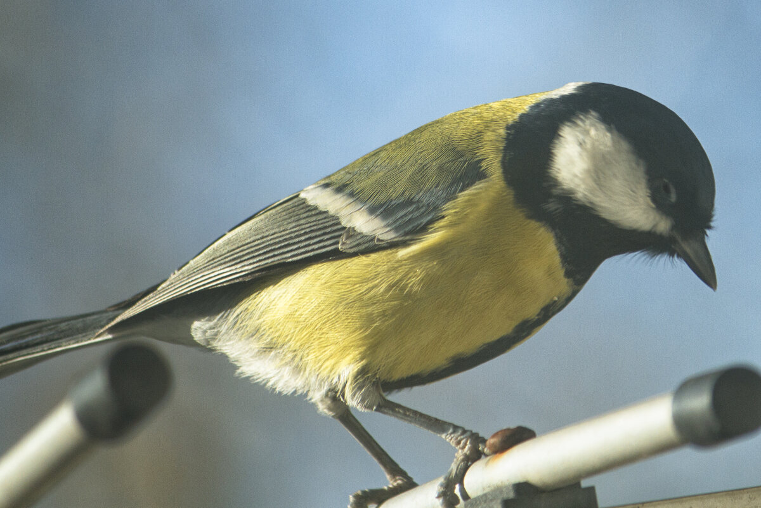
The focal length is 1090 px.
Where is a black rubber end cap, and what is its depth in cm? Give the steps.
Position in the image: (121, 390)
Edge pixels: (82, 426), (160, 355)
Span in the image = sqrt((160 - 82)^2 + (426 - 355)^2) = 105 px
Real span ≈ 1.8 cm
Depth = focal length * real span / span in the image = 1090 * 1.8 / 105 = 18.7 cm
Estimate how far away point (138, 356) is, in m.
0.188
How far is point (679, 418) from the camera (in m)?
0.205
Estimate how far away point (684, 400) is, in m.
0.205
